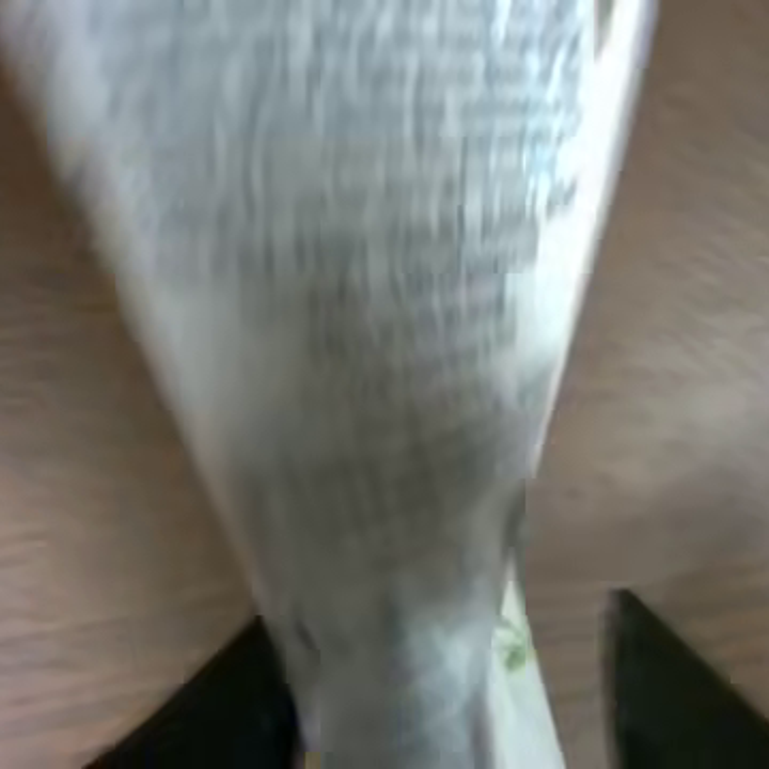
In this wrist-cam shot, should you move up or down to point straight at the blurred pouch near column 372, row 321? Up.
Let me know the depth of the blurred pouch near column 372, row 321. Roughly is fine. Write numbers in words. Three inches.
